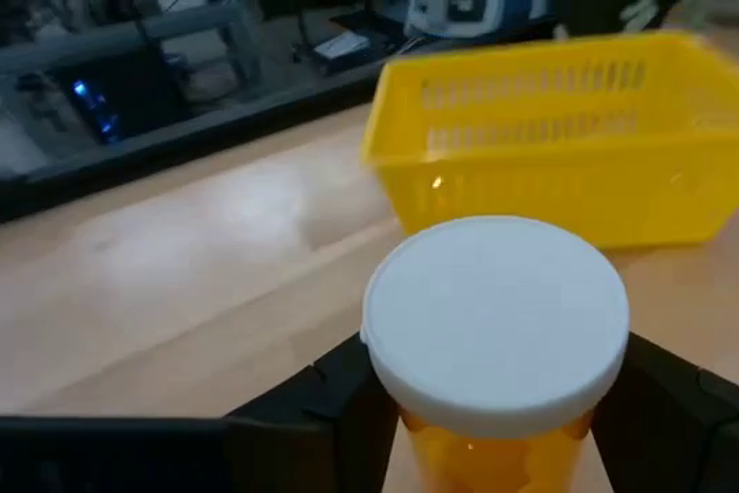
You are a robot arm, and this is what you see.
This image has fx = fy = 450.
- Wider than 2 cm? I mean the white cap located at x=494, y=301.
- yes
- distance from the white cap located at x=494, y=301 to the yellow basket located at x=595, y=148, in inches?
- around 3.6 in
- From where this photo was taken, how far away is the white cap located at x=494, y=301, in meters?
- around 0.070 m
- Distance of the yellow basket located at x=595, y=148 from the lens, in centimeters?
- around 14.1 cm
